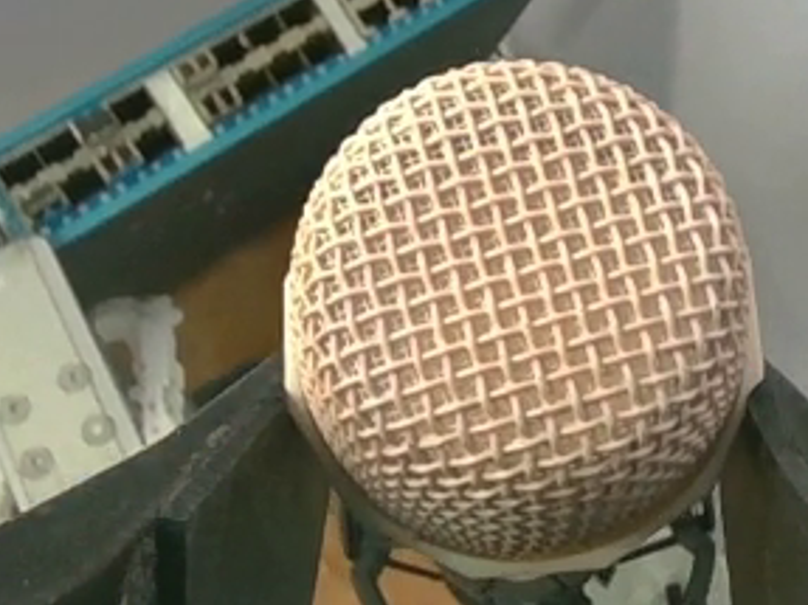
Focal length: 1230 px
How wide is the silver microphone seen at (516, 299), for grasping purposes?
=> 47 mm.
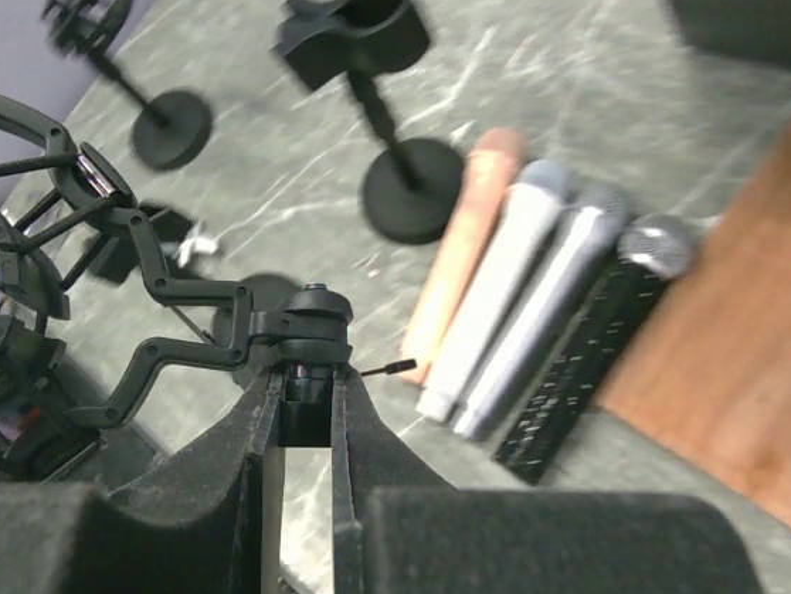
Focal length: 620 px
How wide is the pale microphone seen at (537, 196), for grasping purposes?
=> 37 mm.
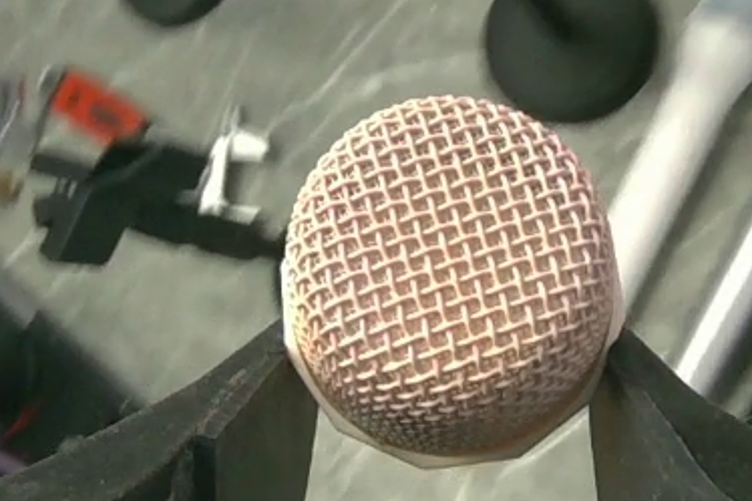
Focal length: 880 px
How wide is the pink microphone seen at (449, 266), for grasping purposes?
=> 46 mm.
